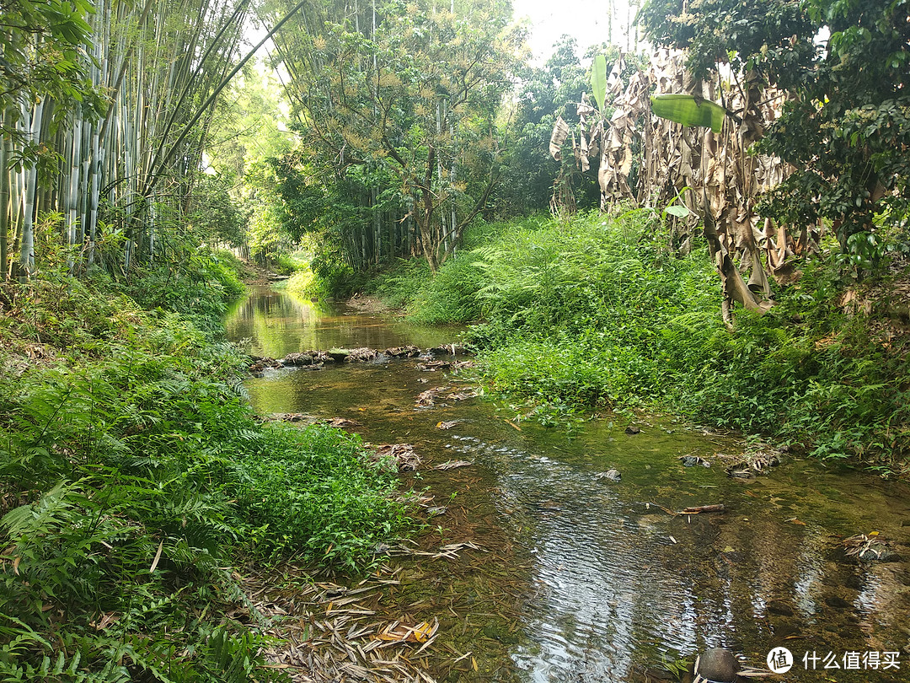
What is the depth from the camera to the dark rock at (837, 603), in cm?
248.0
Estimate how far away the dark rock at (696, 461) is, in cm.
420.3
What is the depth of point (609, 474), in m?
4.012
